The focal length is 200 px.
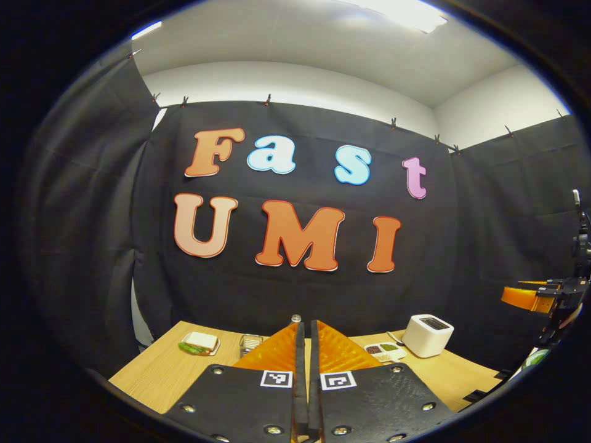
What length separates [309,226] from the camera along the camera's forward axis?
0.882 m

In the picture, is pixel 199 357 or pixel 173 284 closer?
pixel 199 357

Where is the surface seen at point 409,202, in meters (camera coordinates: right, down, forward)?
(0.595, -0.119, 0.903)

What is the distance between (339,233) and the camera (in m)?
0.883

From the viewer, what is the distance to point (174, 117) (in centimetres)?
89.6

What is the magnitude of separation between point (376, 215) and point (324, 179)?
0.319 metres

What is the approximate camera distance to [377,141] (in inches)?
37.56

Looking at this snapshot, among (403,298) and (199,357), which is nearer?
(199,357)

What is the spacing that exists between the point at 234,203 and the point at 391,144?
36.06 inches

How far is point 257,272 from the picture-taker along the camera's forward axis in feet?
2.847

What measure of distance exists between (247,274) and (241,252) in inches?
4.66

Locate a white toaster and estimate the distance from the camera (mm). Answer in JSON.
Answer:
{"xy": [428, 335], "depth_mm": 476}

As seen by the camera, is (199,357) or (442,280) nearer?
(199,357)

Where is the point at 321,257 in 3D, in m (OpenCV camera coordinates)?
(0.116, 0.187, 0.880)

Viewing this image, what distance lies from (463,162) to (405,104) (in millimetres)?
1096

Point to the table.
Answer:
[171,375]

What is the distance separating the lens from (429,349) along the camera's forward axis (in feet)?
1.469

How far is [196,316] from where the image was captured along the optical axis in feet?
2.764

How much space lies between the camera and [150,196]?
0.849 m
